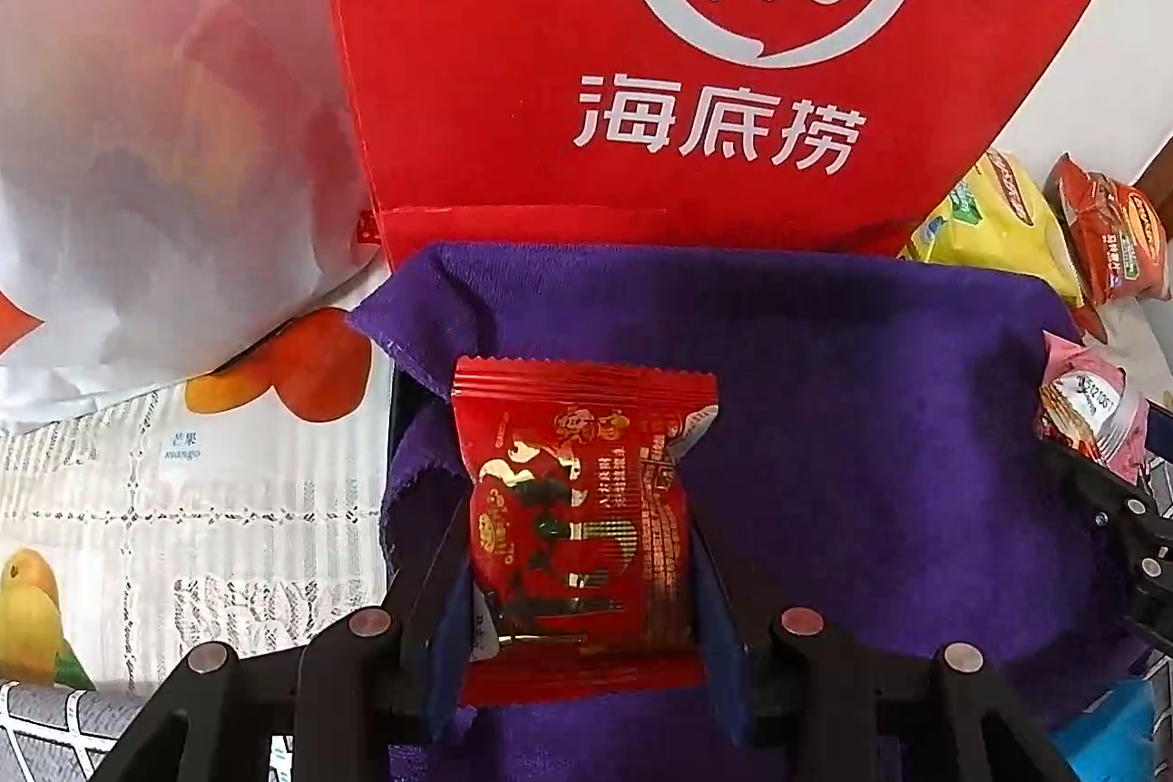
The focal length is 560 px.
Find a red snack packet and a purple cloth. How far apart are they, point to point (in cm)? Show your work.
Red snack packet: at (571, 450), depth ≈ 10.4 cm
Purple cloth: at (867, 454), depth ≈ 19.9 cm
Offset in the image plane ≈ 11.6 cm
Depth offset = 19.9 - 10.4 = 9.5 cm
Straight-line distance = √(offset in the image plane² + depth offset²) = √(11.6² + 9.5²) = 15.0 cm
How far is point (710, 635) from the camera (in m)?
0.083
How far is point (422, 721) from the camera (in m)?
0.061
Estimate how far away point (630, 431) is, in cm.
10.7
